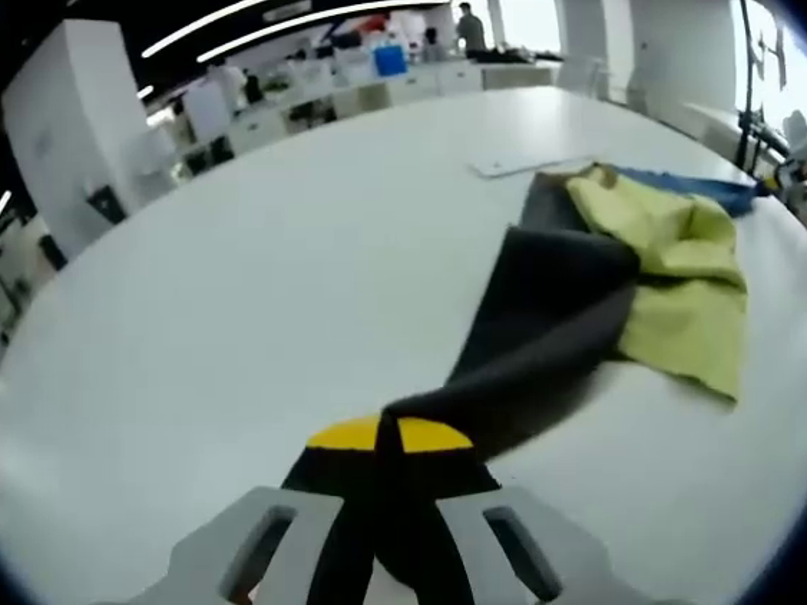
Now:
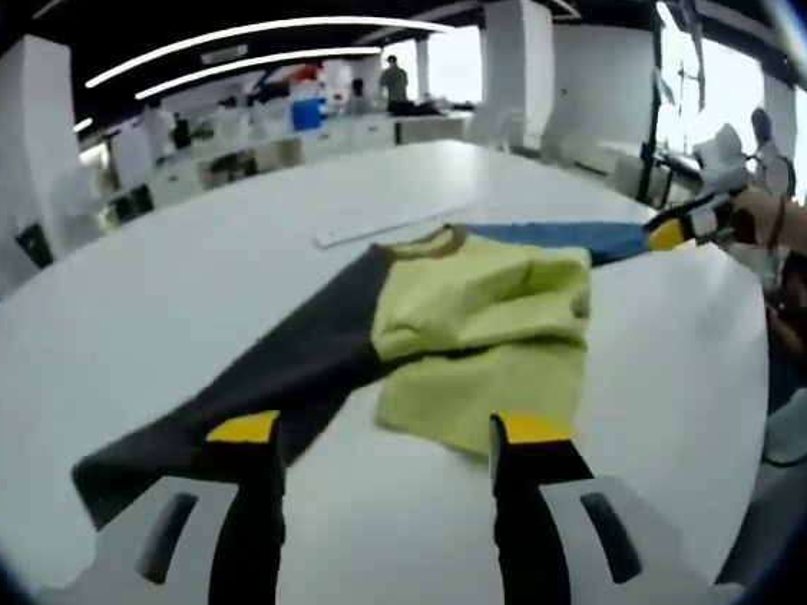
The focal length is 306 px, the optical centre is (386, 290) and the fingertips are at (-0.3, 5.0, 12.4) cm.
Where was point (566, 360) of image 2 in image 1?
[730, 301]
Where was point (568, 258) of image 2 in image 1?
[716, 210]
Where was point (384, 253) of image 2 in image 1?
[558, 183]
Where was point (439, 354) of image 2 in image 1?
[641, 283]
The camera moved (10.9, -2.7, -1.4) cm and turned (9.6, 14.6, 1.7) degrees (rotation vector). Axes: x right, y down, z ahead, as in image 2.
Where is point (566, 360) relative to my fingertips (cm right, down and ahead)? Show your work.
In image 1: (730, 301)
Lens distortion: too large to triangulate
Depth ≈ 21.1 cm
Right of the camera ≈ 14.6 cm
Down from the camera ≈ 5.7 cm
From the fingertips = (right, down, depth) - fingertips = (14.6, 5.7, 21.1) - (-0.3, 5.0, 12.4) = (14.9, 0.7, 8.7) cm
If I closed now, would that point be between the fingertips? no
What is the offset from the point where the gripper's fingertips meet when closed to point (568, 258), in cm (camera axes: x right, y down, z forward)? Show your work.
In image 1: (716, 210)
Lens distortion: too large to triangulate
Depth ≈ 26.6 cm
Right of the camera ≈ 18.2 cm
Down from the camera ≈ -3.1 cm
From the fingertips = (right, down, depth) - fingertips = (18.2, -3.1, 26.6) - (-0.3, 5.0, 12.4) = (18.5, -8.1, 14.2) cm
If I closed now, would that point be between the fingertips? no
